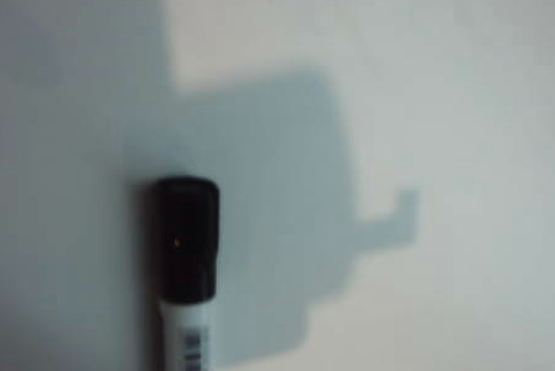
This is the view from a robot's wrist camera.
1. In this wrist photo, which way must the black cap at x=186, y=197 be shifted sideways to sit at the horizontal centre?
Right
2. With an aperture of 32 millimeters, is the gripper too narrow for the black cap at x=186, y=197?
No
